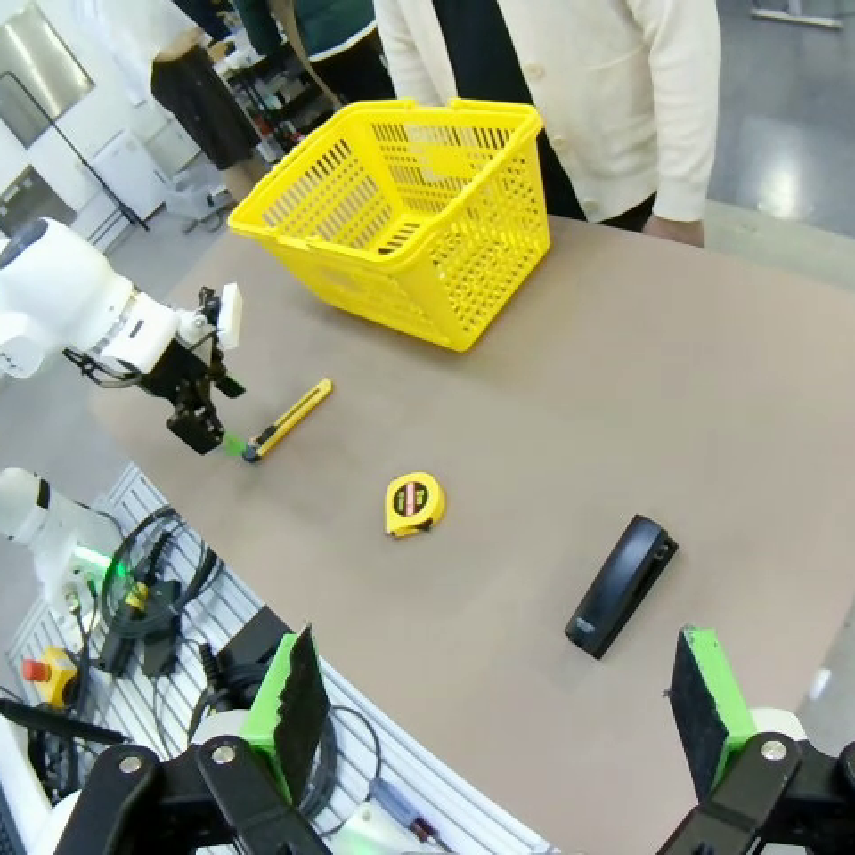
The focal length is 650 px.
[request] Could you estimate how far the stapler is from the camera? Roughly is fine.
[reply] Estimated at 49cm.
[request] So how long's the stapler? Roughly is fine.
[reply] That's around 11cm.
